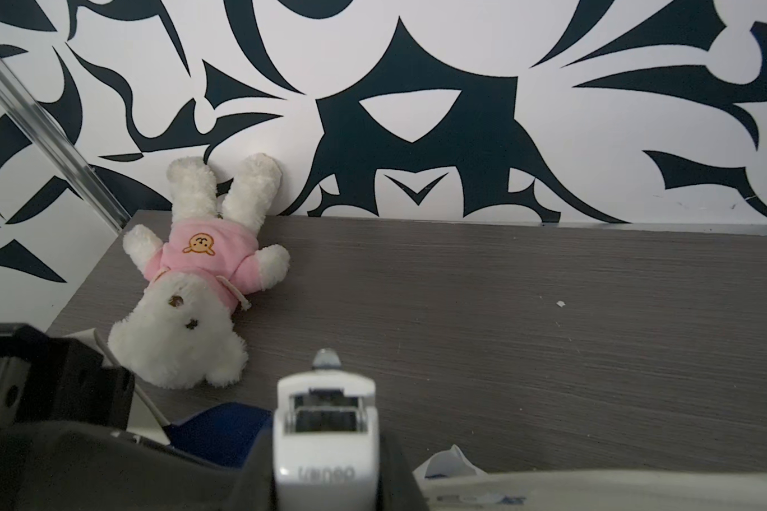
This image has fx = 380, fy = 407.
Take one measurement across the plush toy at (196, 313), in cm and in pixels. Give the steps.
True size ≈ 28.1 cm
Edge pixels: (186, 387), (216, 179)
Apparent size = √((216 - 186)² + (387 - 179)²) = 210 px
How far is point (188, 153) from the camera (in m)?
0.595
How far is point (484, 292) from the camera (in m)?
0.442
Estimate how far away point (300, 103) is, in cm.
47.9
